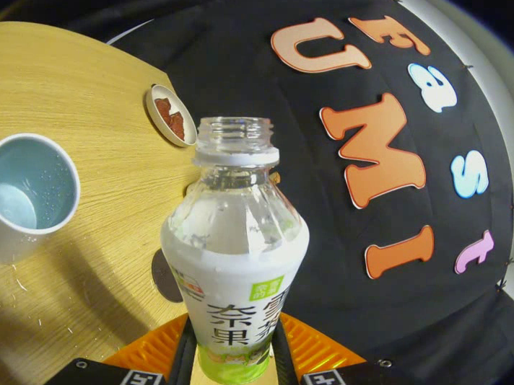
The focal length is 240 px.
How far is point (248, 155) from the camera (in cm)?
7.5
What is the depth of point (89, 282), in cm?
22.3
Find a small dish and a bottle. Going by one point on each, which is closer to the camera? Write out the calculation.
Small dish: pixel (186, 142), depth ≈ 62.5 cm
Bottle: pixel (234, 237), depth ≈ 7.7 cm
Compare the depths: 7.7 < 62.5
Closer to the camera: bottle
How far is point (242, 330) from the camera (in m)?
0.098
